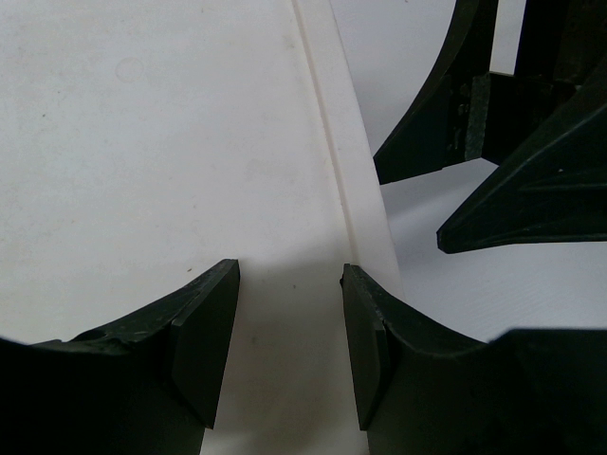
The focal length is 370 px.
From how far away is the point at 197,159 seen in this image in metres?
0.159

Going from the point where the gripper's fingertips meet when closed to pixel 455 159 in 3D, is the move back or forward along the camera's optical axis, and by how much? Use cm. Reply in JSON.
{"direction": "forward", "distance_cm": 6.9}

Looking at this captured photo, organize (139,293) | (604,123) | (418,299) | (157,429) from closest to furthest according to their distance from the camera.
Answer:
1. (157,429)
2. (604,123)
3. (139,293)
4. (418,299)

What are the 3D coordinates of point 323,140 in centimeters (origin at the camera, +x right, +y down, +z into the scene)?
(0.9, -3.9, 16.0)

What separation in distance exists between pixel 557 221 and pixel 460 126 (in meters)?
0.085

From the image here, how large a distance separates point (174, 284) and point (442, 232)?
0.107 metres

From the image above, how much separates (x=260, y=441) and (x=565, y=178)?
14.7 cm

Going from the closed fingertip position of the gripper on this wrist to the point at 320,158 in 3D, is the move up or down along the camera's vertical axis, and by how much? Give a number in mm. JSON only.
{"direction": "up", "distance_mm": 47}

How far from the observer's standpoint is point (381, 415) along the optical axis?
80 millimetres

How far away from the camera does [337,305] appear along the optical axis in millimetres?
148

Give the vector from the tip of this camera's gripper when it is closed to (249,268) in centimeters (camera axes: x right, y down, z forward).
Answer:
(-1.6, -0.1, 0.1)

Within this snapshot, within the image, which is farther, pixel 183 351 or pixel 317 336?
pixel 317 336

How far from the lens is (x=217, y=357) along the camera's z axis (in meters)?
0.121

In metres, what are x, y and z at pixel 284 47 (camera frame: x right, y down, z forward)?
(-0.009, -0.083, 0.168)

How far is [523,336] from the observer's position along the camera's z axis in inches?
1.33

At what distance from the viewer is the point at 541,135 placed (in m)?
0.132

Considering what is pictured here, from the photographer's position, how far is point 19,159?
157mm

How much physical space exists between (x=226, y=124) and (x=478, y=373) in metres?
0.146

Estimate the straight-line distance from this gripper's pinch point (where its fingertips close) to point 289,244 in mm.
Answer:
12

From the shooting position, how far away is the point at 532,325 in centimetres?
37.0

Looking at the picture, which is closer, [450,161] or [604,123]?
[604,123]

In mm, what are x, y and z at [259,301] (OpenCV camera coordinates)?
(-17, 28, 148)

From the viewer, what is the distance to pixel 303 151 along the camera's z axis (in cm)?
16.0

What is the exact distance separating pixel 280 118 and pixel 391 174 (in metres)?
0.078

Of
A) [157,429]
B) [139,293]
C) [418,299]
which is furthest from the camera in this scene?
[418,299]

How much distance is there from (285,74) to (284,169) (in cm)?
4.4

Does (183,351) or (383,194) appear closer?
(183,351)
